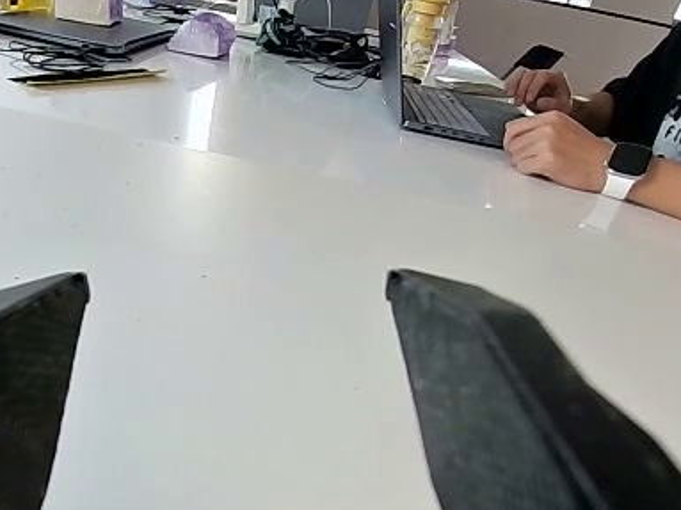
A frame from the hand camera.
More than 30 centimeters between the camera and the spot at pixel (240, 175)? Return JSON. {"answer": true}
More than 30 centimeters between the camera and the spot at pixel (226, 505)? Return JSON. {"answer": false}
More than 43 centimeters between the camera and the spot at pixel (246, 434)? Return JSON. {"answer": false}
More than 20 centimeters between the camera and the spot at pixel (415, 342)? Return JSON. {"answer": false}
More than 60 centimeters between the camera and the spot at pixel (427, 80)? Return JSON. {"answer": true}
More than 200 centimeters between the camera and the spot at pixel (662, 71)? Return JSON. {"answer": false}
